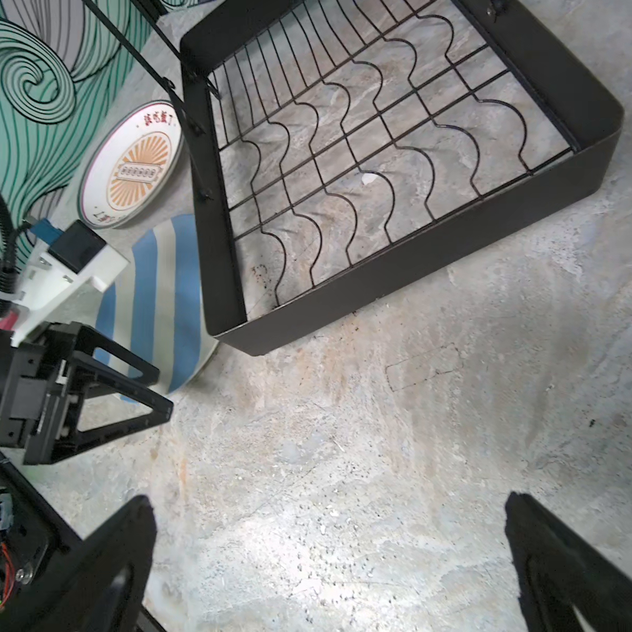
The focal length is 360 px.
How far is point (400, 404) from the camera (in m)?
0.258
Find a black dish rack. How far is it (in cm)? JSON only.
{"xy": [255, 33], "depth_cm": 45.1}
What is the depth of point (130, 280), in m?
0.434
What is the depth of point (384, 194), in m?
0.300
